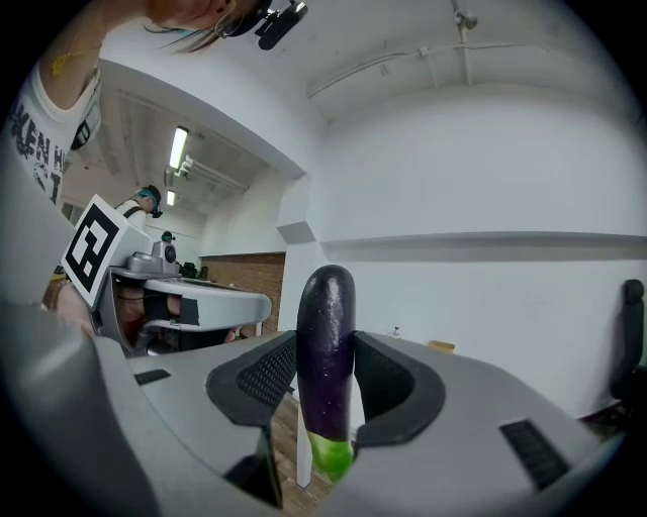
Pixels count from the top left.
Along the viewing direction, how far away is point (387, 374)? 6.6 cm.
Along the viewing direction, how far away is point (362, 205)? 122.5 cm.
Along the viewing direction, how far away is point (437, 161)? 90.3 cm.
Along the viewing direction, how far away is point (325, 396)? 8.9 cm.
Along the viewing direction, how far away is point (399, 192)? 105.3 cm.
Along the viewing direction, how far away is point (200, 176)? 243.4 cm.
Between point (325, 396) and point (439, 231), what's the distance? 108.9 cm.
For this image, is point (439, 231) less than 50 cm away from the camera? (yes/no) No.
